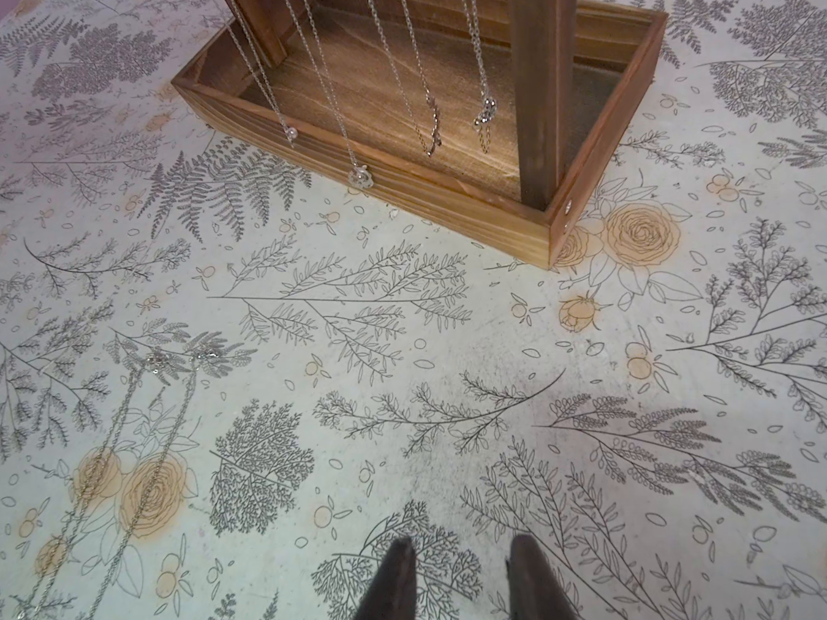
horizontal and vertical gripper correction for the jewelry display stand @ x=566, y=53: Right: 0.039 m / up: 0.105 m.
jaw tips to the jewelry display stand forward along the gripper's axis: 0.118 m.
